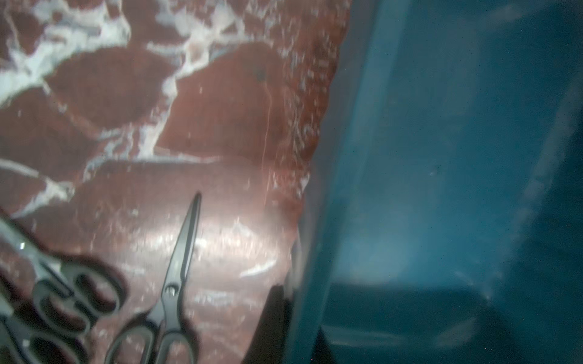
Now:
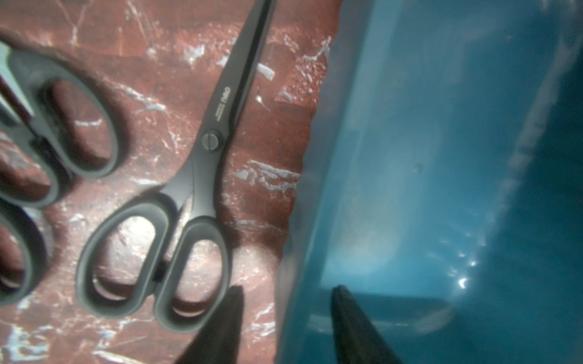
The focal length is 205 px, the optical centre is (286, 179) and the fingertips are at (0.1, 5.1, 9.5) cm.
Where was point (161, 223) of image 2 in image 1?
[147, 338]
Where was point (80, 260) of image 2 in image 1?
[104, 361]
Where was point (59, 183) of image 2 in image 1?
[90, 322]
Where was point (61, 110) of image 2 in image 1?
[88, 283]
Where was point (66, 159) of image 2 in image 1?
[93, 309]
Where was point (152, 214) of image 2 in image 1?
[142, 332]
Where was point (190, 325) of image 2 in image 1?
out of view
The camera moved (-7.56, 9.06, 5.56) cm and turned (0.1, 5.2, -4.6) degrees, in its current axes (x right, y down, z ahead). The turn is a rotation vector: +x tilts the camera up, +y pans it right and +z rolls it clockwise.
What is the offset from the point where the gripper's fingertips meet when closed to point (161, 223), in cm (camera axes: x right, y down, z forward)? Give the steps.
In image 1: (147, 338)
Lens distortion: small, but non-square pixels can throw off triangulation
Estimated depth ≈ 10.0 cm
Right of the camera = (x − centre x) × depth / focal length = (161 − 286) × 10.0 / 205 = -6.1 cm
Down from the camera = (y − centre y) × depth / focal length = (223 − 179) × 10.0 / 205 = 2.1 cm
From the fingertips = (right, down, depth) − fingertips = (-6.1, 2.1, 10.0) − (0.1, 5.1, 9.5) = (-6.2, -3.0, 0.5) cm
Would the fingertips close on that exact spot? no
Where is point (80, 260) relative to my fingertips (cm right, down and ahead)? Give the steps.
In image 1: (104, 361)
Lens distortion: small, but non-square pixels can throw off triangulation
Estimated depth ≈ 9.9 cm
Right of the camera ≈ -10.0 cm
Down from the camera ≈ 3.6 cm
From the fingertips = (right, down, depth) − fingertips = (-10.0, 3.6, 9.9) − (0.1, 5.1, 9.5) = (-10.1, -1.5, 0.4) cm
Would the fingertips close on that exact spot? no
